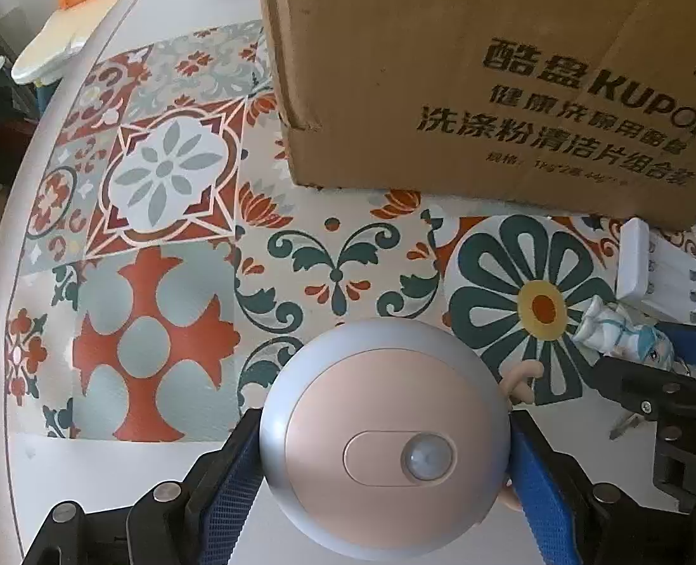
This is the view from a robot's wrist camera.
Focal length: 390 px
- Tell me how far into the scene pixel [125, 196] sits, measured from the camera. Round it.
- Its depth is about 0.19 meters.
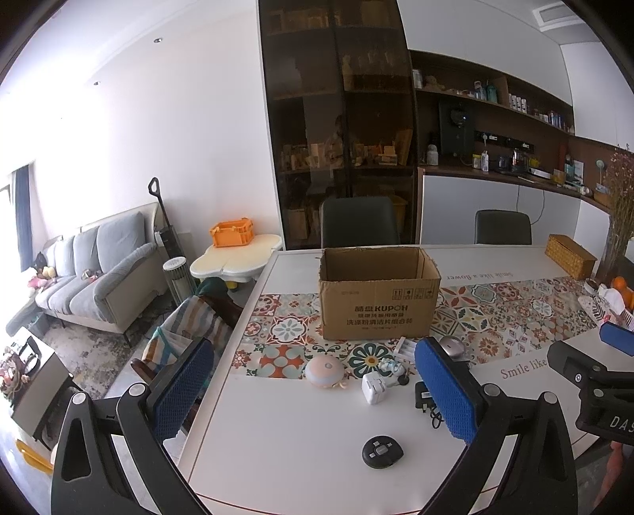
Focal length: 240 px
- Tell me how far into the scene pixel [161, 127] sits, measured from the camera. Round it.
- Its depth is about 1.50 meters.
